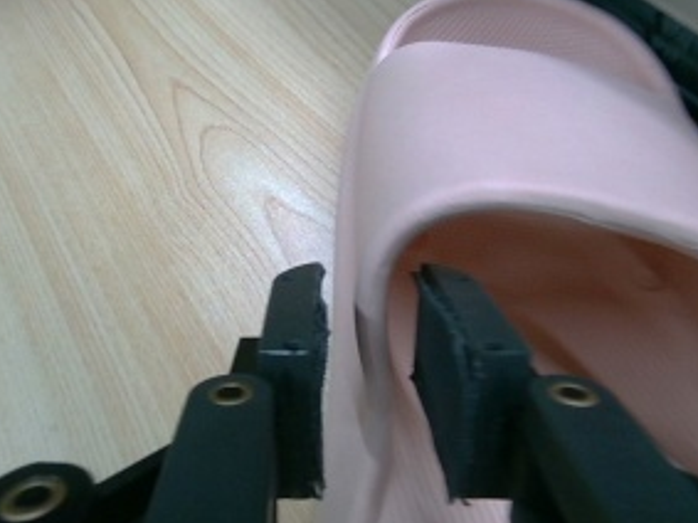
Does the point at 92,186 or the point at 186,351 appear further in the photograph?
the point at 92,186

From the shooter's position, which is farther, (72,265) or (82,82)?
(82,82)

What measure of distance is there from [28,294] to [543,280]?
0.536ft

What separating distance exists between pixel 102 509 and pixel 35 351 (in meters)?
0.124

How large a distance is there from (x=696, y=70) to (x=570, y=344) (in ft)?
0.374

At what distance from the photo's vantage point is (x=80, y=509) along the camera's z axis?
54 mm

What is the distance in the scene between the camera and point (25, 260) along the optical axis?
176 millimetres

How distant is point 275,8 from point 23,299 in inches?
6.22

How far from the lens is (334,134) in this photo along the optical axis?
7.83 inches

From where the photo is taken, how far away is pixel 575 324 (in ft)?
0.517

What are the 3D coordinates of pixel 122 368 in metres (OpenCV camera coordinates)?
(-0.068, 0.032, 0.157)

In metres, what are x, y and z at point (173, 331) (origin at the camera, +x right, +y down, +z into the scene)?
(-0.054, 0.022, 0.162)

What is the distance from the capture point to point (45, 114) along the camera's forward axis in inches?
8.21

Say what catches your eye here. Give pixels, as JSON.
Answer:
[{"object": "slipper", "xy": [566, 136]}]

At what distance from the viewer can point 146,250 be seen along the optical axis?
17.7 cm

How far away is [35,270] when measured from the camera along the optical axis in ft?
0.572

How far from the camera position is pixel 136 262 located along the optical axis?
0.175m

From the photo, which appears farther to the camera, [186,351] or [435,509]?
[186,351]
